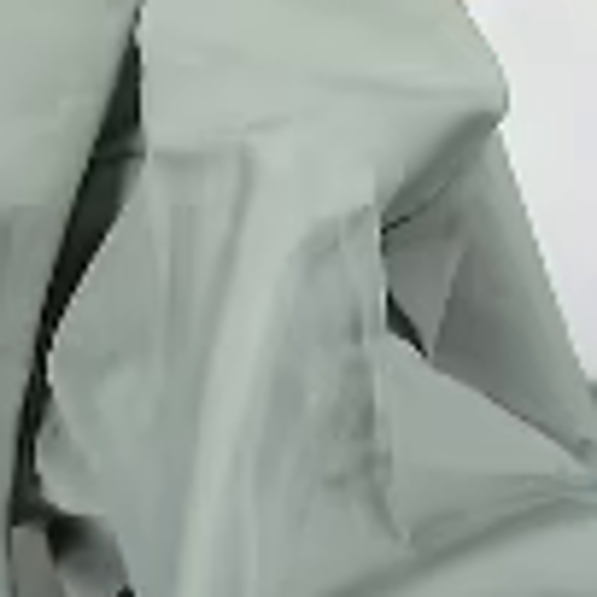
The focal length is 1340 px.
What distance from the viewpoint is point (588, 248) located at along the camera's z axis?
64.6 centimetres

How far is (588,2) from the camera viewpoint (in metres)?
0.725

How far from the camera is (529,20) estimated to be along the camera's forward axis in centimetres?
72.0

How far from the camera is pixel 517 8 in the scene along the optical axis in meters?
0.723

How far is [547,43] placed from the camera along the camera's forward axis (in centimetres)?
71.5
